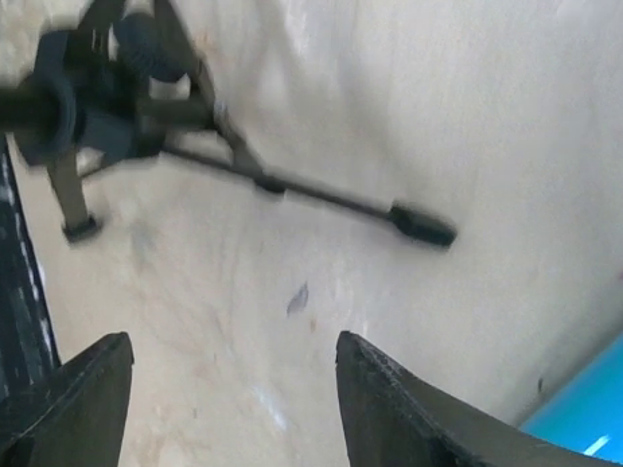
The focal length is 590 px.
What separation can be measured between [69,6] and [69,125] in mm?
142

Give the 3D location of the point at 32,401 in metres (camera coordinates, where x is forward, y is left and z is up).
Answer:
(0.093, 0.048, -0.029)

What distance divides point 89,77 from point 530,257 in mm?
145

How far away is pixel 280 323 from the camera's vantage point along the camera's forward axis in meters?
0.24

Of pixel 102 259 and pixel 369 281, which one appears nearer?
pixel 369 281

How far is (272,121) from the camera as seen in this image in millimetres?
225

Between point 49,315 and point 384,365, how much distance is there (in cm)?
22.4

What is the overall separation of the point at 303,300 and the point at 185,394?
3.08 inches

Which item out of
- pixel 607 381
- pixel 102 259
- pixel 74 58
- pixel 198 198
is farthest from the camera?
pixel 102 259

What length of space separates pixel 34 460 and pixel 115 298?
7.80 inches

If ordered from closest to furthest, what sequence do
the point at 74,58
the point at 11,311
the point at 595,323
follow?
the point at 74,58 < the point at 595,323 < the point at 11,311

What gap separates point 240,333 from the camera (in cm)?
24.3

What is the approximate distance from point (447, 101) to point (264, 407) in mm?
140

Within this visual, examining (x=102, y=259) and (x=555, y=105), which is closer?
(x=555, y=105)

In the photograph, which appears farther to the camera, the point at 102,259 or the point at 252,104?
the point at 102,259

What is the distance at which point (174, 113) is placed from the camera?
0.613ft

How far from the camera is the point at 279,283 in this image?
0.766 ft

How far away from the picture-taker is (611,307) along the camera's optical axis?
19.2cm

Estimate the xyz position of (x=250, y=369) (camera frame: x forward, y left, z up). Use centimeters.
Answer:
(24.4, 2.6, -5.8)

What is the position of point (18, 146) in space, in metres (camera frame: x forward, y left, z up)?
(0.141, 0.074, 0.022)

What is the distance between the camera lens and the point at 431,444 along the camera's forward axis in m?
0.08

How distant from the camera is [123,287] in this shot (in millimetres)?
264

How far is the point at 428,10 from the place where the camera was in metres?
0.20
